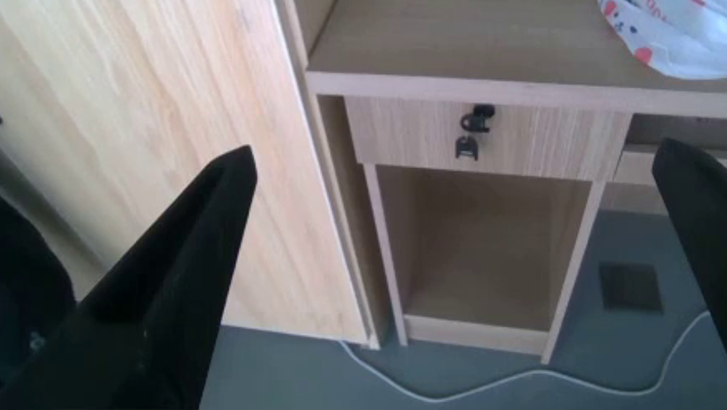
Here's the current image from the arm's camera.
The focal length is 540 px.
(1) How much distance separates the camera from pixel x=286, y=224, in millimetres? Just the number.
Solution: 766
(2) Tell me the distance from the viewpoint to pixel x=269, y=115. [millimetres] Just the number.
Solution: 600
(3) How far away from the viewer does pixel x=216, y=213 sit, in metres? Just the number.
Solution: 0.11
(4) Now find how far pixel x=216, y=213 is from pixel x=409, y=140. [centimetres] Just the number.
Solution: 50
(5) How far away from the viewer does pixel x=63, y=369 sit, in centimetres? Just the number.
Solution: 8
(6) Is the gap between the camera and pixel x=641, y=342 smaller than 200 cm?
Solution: yep
